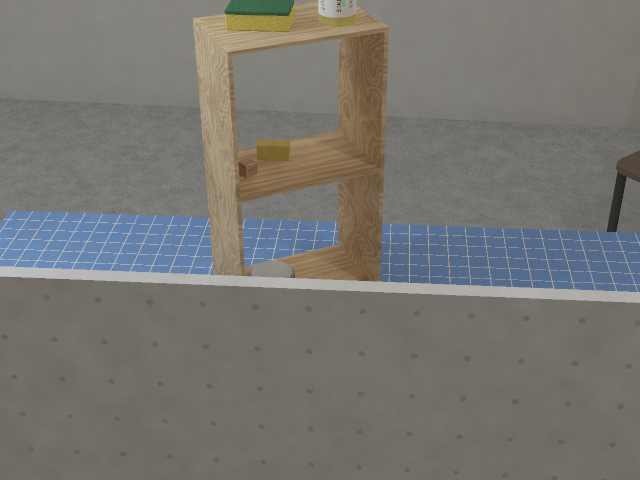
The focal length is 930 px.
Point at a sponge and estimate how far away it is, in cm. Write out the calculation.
Position in the image: (259, 15)
Edges: (225, 16), (293, 16)
Size in the image = 293 - 225 = 68 px
Real size ≈ 10.7 cm
Distance = focal length × real size / size in the image = 930 × 10.7 / 68 = 146.3 cm
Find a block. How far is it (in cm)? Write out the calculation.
Position in the image: (273, 150)
Edges: (257, 150), (289, 150)
Size in the image = 289 - 257 = 32 px
Real size ≈ 5.6 cm
Distance = focal length × real size / size in the image = 930 × 5.6 / 32 = 162.8 cm
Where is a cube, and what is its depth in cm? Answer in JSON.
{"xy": [247, 167], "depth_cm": 157.0}
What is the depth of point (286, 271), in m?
1.728
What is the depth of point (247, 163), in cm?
157.5
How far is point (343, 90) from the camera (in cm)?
168.1
